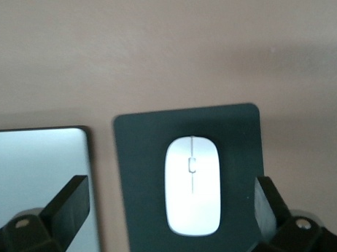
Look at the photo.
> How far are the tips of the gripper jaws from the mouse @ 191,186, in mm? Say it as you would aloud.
one hundred forty-seven millimetres
